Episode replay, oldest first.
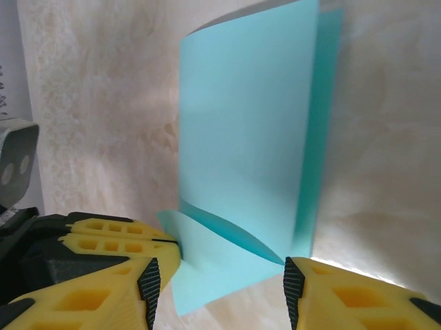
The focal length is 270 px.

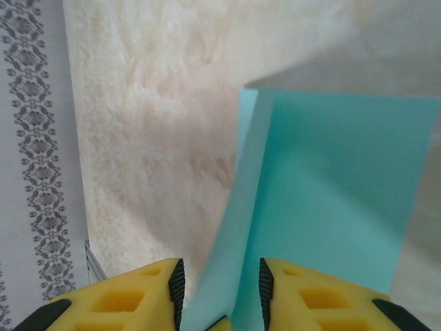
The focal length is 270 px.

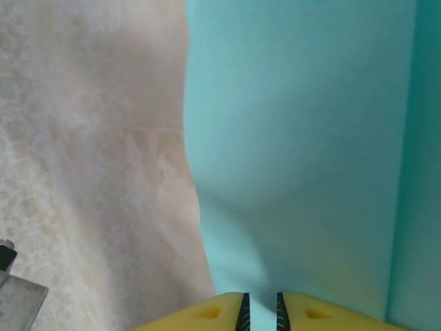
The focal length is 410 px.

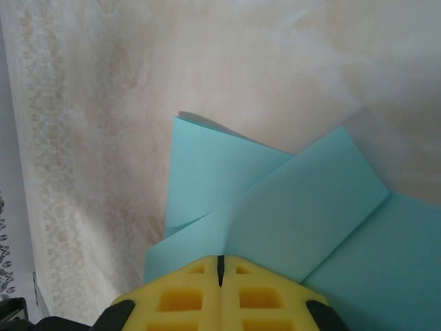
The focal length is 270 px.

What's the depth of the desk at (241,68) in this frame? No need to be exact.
Around 8 cm.
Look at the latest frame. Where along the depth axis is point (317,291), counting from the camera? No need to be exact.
It's about 7 cm away.
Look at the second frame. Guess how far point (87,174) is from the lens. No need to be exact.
54 cm from the camera.
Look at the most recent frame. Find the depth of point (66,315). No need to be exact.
It's 35 cm away.
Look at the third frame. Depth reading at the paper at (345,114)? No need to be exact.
7 cm.
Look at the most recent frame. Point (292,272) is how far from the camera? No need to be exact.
I'd say 8 cm.
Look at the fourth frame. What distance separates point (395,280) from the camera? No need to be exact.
Its depth is about 6 cm.
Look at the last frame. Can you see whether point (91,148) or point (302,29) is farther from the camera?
Farther: point (91,148)
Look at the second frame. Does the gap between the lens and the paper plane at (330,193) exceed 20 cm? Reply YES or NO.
NO
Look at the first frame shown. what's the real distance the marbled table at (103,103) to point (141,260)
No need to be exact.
My estimate is 22 cm.
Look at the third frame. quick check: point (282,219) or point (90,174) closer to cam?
That would be point (282,219).
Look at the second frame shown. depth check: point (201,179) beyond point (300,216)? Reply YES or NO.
YES
